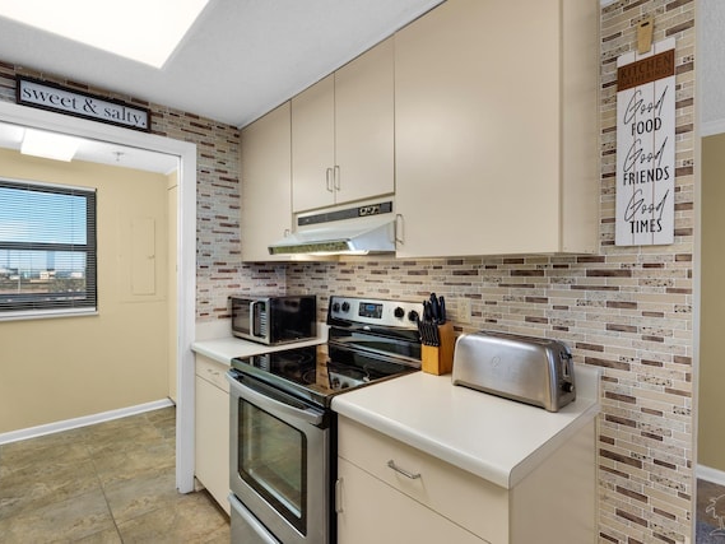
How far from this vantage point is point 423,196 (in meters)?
1.39

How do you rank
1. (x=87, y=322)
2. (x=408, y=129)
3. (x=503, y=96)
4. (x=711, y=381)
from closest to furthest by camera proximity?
(x=503, y=96) < (x=408, y=129) < (x=711, y=381) < (x=87, y=322)

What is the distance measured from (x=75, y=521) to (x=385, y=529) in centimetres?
199

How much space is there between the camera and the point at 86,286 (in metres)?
3.47

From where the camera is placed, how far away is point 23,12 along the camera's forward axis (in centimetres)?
150

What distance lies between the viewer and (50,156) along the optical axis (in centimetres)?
314

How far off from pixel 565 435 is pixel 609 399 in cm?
31

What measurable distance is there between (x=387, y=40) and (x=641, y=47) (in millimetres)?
883

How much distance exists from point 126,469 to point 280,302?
1.71m

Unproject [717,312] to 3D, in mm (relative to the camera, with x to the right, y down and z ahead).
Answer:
(2337, 267, 2423)

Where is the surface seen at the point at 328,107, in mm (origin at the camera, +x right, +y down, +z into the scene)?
(-160, -782, 1841)

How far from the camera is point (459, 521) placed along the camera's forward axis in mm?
959

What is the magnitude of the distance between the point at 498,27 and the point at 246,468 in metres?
1.98

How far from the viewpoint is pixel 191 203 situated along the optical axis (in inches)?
93.8

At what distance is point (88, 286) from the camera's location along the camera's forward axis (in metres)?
3.47

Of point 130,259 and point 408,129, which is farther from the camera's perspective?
point 130,259

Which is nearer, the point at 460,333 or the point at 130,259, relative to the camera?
the point at 460,333

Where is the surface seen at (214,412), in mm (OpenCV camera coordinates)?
(-805, 768, 2151)

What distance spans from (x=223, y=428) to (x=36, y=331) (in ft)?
7.37

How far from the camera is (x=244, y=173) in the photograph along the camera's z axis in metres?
2.57

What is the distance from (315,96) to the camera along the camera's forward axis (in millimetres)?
1919

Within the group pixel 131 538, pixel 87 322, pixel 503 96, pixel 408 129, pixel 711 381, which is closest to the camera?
pixel 503 96

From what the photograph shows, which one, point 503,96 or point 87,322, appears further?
point 87,322
